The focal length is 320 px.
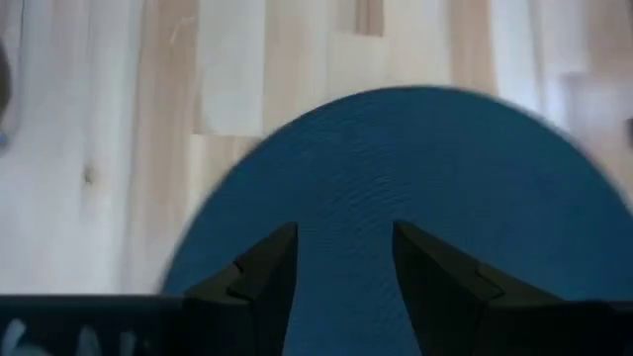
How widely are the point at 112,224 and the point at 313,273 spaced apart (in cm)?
12.5

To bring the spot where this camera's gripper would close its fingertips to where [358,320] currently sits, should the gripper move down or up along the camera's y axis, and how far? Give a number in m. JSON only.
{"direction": "down", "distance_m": 0.071}

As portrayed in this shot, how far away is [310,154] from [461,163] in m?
0.110

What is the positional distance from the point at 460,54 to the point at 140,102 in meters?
0.231

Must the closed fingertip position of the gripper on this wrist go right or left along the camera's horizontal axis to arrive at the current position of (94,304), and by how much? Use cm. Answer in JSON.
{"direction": "left", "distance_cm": 3.5}

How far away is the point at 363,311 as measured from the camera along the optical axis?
206 mm

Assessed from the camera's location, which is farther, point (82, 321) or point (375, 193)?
point (375, 193)

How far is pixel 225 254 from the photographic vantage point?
7.75 inches

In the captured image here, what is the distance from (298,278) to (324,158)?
79mm

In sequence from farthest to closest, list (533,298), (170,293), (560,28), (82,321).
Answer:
(560,28)
(170,293)
(533,298)
(82,321)

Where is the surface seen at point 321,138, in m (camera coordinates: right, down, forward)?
(0.002, -0.028, 0.216)

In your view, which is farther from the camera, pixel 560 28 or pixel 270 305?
pixel 560 28

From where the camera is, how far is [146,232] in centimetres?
19.3

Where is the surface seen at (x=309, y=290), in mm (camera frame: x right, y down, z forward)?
(-6, 69, 202)

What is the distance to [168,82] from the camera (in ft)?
0.677

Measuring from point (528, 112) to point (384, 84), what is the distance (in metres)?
0.119

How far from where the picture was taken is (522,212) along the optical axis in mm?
233

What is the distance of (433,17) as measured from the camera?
244mm

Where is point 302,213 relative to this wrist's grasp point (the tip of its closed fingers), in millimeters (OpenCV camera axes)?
(-21, 2, 98)

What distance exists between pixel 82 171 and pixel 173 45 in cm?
9.7

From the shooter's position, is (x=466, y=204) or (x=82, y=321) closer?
(x=82, y=321)

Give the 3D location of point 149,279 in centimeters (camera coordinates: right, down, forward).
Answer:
(-10.1, 5.9, 19.1)

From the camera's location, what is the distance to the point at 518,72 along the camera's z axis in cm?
25.1

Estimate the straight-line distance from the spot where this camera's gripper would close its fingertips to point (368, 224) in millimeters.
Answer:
106

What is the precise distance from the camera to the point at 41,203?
18.6 cm

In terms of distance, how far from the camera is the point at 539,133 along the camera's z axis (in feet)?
0.800

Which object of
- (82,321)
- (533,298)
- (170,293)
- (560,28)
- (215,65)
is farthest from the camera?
(560,28)
